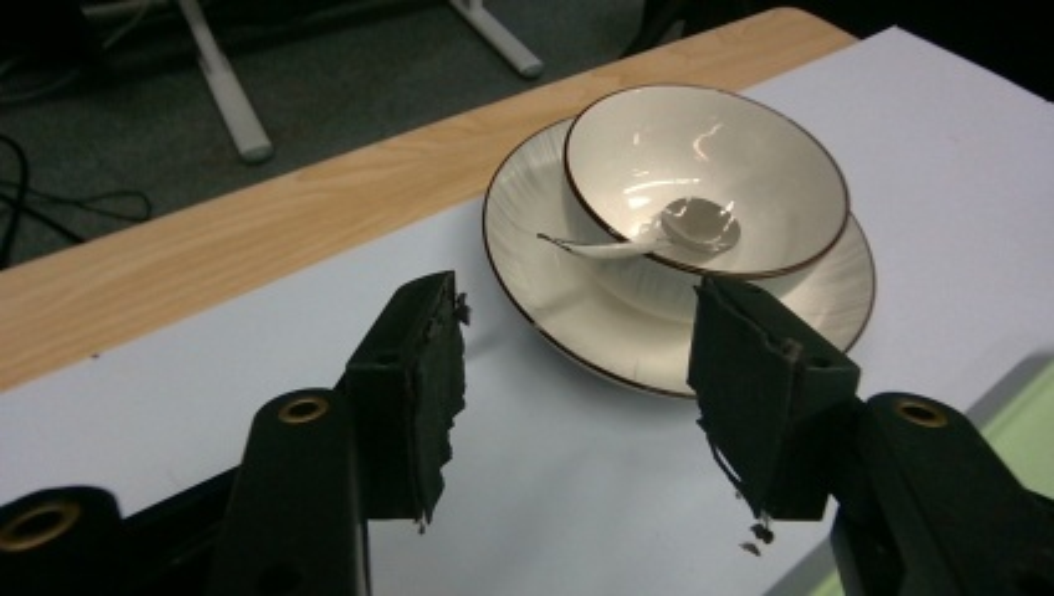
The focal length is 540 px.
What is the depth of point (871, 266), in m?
0.243
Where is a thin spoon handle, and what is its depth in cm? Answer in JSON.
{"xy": [625, 249], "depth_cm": 18.9}
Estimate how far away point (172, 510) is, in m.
0.065
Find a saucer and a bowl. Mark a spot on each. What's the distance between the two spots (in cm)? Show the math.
Saucer: pixel (630, 343), depth: about 23.6 cm
Bowl: pixel (667, 142), depth: about 25.6 cm
Difference in the image plane: about 9.7 cm
Depth difference = 25.6 - 23.6 = 2.0 cm
Distance = sqrt(difference in the image plane^2 + depth difference^2) = sqrt(9.7^2 + 2.0^2) = 9.9 cm
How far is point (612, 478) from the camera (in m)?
0.212
